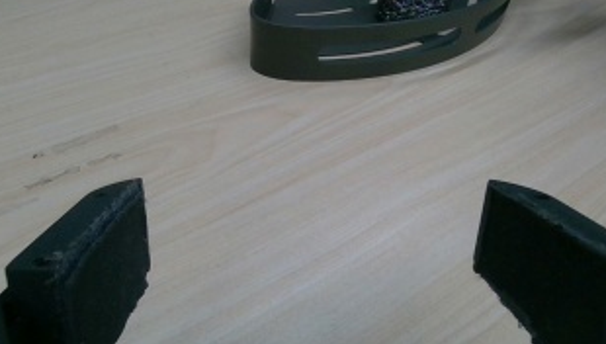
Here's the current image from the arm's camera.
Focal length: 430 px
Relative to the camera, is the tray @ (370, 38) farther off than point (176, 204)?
Yes.

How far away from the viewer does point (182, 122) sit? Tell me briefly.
Looks like 26.7 centimetres.

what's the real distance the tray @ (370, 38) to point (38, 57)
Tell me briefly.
Roughly 25.3 centimetres.

